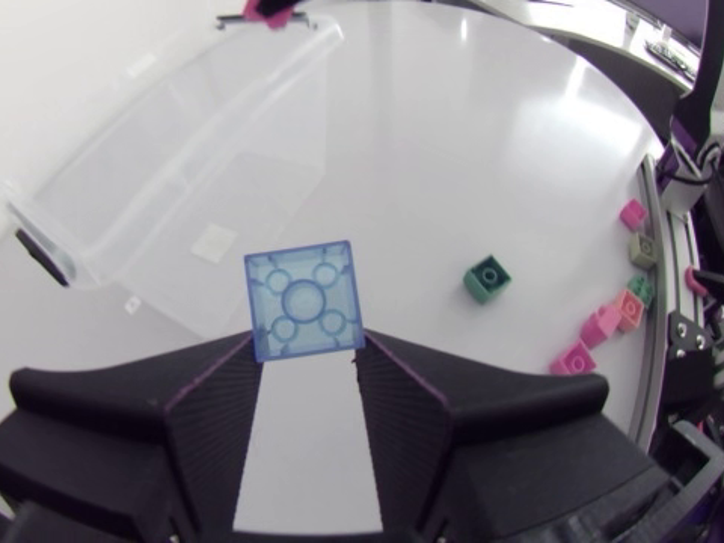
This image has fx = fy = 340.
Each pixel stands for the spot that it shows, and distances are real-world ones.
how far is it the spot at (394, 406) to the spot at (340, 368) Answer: That's roughly 206 mm.
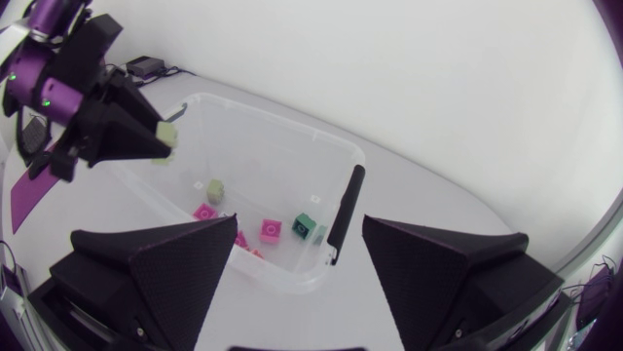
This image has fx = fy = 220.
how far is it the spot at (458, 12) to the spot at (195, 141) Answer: That's roughly 599 mm.
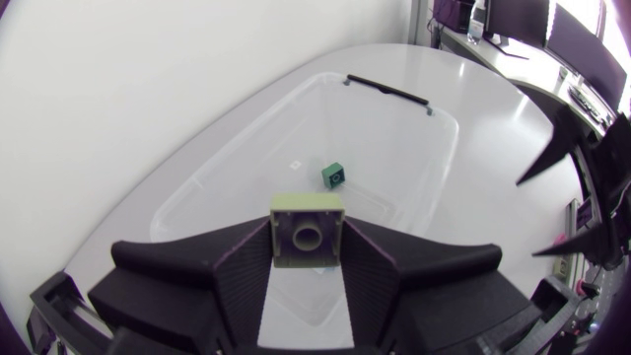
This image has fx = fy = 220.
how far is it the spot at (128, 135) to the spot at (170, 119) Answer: That's roughly 108 mm.
